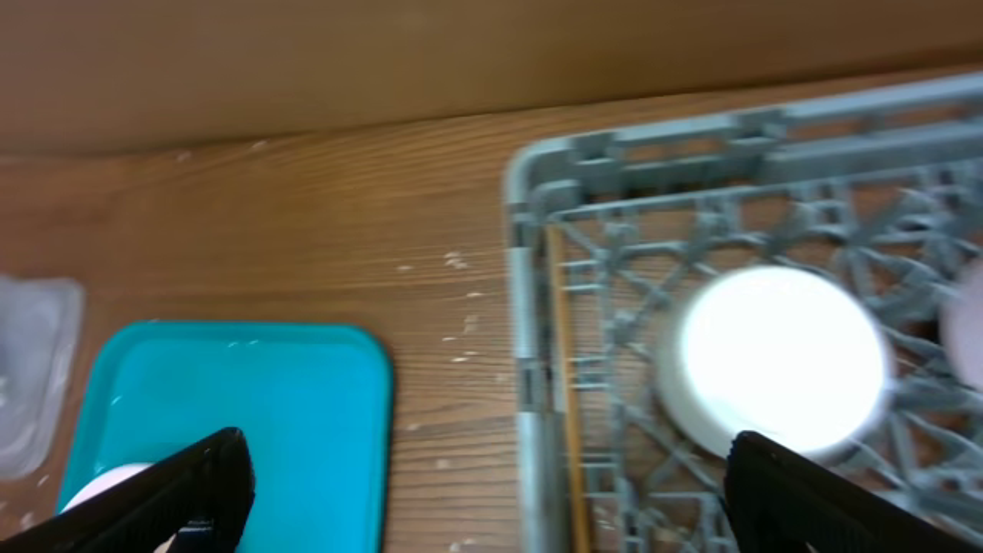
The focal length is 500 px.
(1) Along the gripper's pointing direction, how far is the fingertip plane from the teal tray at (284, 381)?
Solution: 27.6 centimetres.
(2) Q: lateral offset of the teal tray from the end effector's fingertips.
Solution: My estimate is 17.5 centimetres to the left.
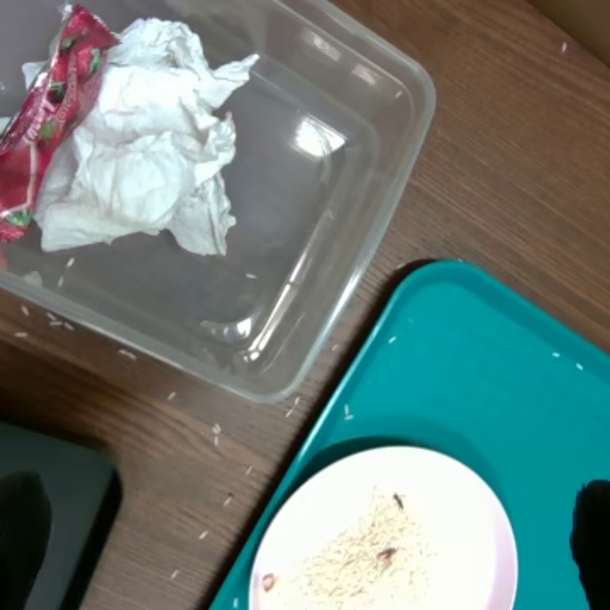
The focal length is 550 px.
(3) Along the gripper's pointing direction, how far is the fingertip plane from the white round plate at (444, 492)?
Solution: 21.6 centimetres.
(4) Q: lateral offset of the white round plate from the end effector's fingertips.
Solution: My estimate is 9.1 centimetres to the right.
